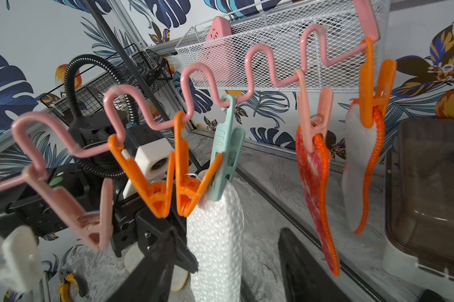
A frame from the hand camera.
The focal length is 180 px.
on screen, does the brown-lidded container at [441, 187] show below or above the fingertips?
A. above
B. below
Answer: A.
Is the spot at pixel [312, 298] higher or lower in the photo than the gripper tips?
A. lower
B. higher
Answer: A.
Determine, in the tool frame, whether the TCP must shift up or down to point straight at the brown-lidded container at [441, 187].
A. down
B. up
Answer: A.
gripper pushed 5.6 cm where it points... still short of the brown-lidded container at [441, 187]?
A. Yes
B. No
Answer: A.
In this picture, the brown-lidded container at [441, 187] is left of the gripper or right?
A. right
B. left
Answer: A.
